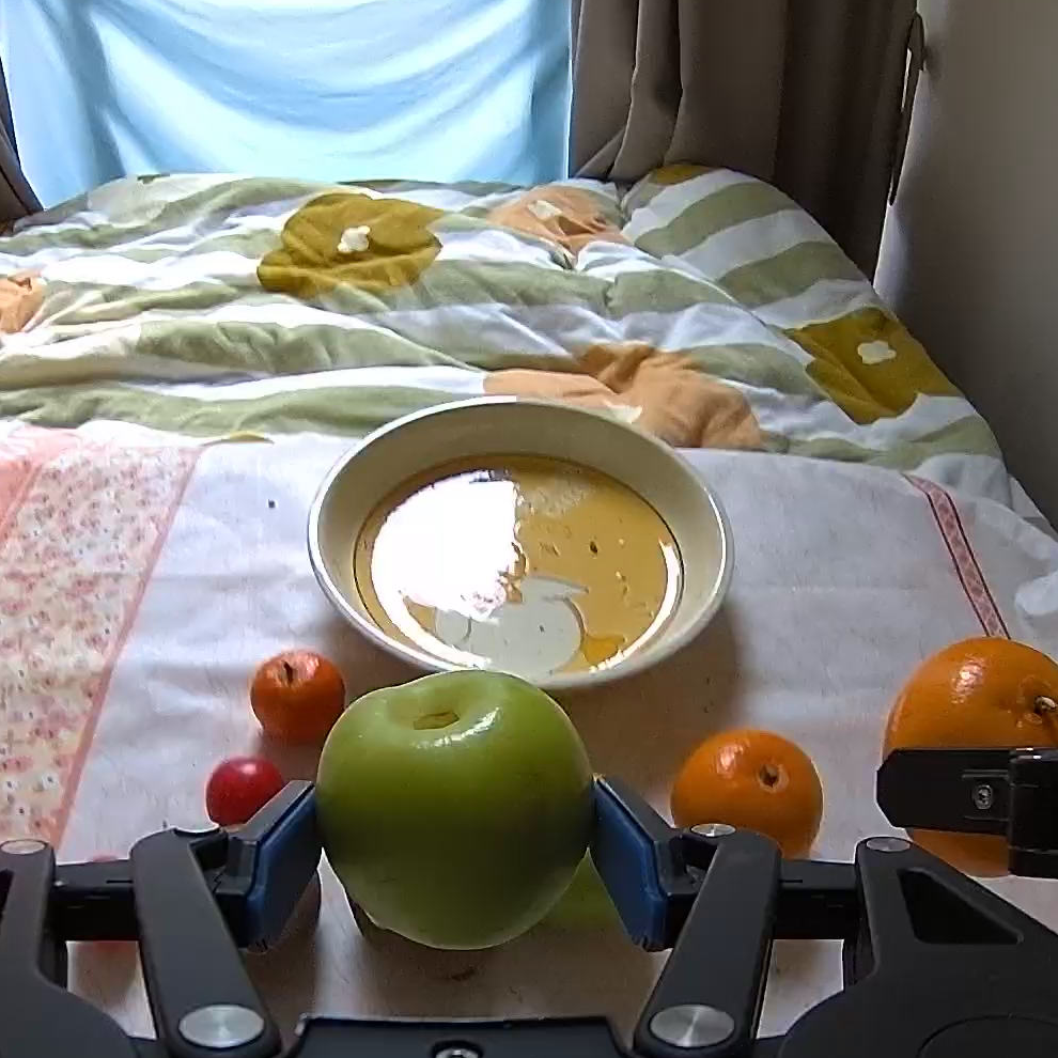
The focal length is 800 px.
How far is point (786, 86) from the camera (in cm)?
109.6
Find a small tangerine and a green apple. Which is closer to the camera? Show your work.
Small tangerine: at (297, 696), depth ≈ 31.6 cm
Green apple: at (455, 807), depth ≈ 12.4 cm
Compare the depths: 12.4 < 31.6
Closer to the camera: green apple
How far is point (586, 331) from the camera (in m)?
0.87
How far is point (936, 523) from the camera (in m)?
0.42
